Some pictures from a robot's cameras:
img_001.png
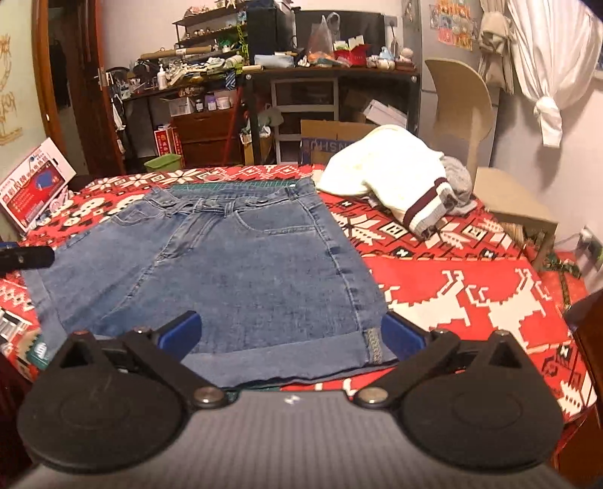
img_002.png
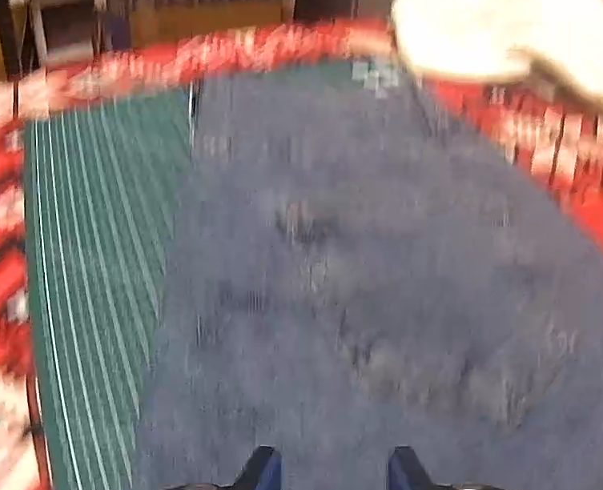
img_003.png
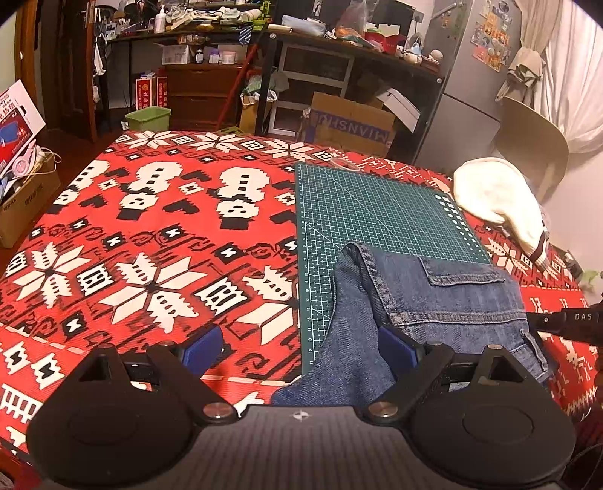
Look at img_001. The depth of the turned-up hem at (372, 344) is 8 inches.
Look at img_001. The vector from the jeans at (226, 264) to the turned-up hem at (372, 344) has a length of 7 inches.
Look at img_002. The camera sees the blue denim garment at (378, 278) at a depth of 10 inches.
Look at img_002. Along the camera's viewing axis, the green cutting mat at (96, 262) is 11 inches out.
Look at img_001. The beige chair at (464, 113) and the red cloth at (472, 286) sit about 17 inches from each other.
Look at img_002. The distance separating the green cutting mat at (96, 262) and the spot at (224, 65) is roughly 10 inches.
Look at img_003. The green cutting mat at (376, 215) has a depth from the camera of 15 inches.
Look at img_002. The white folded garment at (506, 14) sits 19 inches from the camera.
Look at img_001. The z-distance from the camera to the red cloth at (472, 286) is 10 inches.
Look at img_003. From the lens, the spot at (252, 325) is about 9 inches away.
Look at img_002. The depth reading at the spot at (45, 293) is 11 inches.
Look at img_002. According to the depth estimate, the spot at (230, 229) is 10 inches from the camera.
